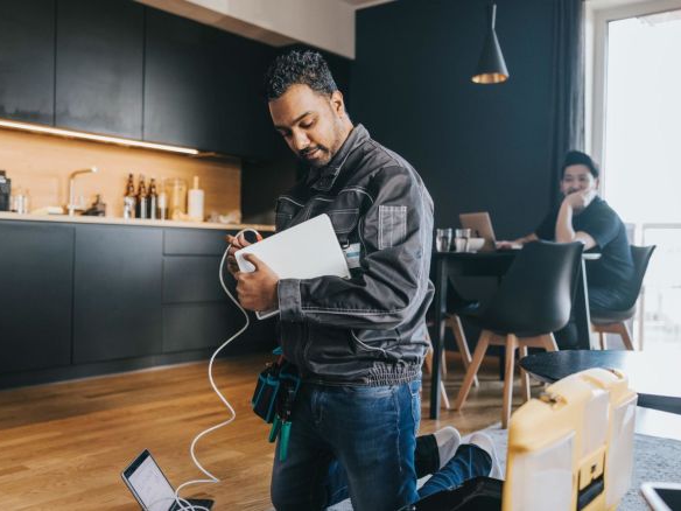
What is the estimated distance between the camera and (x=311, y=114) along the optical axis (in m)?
1.41

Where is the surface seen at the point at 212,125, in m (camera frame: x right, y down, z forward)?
(-0.83, -0.85, 4.72)

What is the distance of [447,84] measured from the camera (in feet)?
16.5

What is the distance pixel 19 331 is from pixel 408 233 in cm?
270

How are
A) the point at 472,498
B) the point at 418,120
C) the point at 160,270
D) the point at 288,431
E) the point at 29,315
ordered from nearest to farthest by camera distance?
1. the point at 472,498
2. the point at 288,431
3. the point at 29,315
4. the point at 160,270
5. the point at 418,120

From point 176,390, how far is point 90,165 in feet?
5.58

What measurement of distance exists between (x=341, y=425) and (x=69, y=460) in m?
1.39

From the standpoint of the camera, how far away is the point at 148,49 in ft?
14.1

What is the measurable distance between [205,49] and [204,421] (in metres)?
2.63

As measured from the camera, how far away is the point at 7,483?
2153mm

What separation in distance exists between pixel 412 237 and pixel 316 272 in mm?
191

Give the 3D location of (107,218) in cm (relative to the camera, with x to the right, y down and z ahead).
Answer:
(-125, -20, 386)

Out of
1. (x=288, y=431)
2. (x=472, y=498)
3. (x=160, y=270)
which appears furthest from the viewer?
(x=160, y=270)

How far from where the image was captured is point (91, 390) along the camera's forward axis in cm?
353

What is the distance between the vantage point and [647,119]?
4.55 meters

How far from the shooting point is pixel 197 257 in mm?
4356

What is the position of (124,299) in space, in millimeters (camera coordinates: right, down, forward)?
(-1190, 241, 3957)

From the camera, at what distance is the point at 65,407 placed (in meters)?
3.16

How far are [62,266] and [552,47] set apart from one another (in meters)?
3.14

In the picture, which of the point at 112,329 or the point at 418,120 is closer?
the point at 112,329

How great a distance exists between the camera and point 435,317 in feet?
10.8

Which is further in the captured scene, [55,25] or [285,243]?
[55,25]
